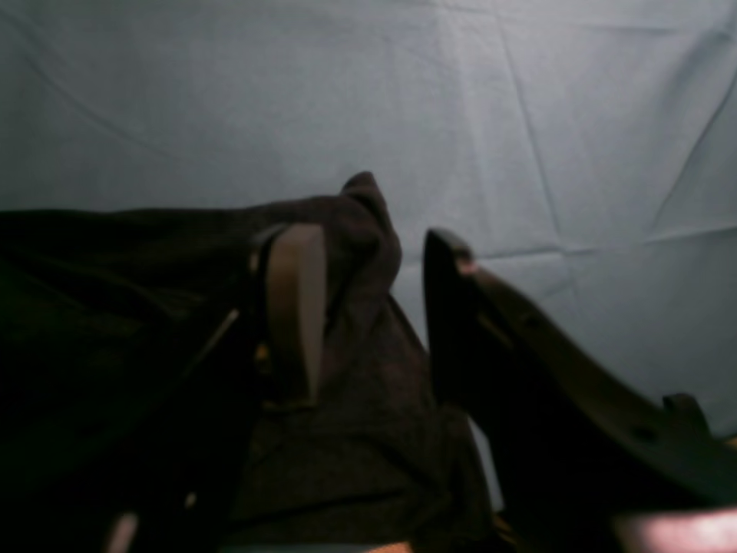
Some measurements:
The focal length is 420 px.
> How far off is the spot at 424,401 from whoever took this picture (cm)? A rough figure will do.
27 centimeters
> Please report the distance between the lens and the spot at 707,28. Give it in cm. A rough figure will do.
51 centimeters
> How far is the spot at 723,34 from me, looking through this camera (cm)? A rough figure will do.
52 centimeters
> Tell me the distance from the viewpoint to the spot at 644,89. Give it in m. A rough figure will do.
0.45 meters
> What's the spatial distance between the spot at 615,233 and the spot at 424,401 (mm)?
248 millimeters
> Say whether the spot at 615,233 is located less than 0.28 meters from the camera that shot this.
nope
